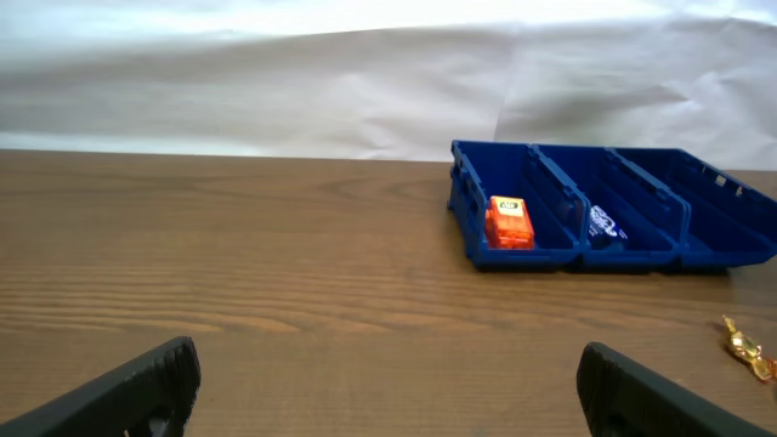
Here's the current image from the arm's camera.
Operator: How far apart sideways are the gripper tips and the orange candy at (508, 222), and in what direction?
(A) 11.0cm to the left
(B) 11.0cm to the right
Robot: (B) 11.0cm to the right
Operator: Figure out whether the gold candy at (743, 345) lies left or right of the hand.
(A) right
(B) left
Robot: (A) right
Operator: What is the remaining forward travel for the fingers to reach the orange candy at (508, 222)?
(A) 57.8cm
(B) 28.8cm
(C) 116.2cm
Robot: (B) 28.8cm
Operator: How much does the wrist need to advance for the fingertips to be even with the gold candy at (743, 345)?
(A) 47.5cm
(B) 29.6cm
(C) 76.1cm
(D) 18.5cm
Robot: (D) 18.5cm
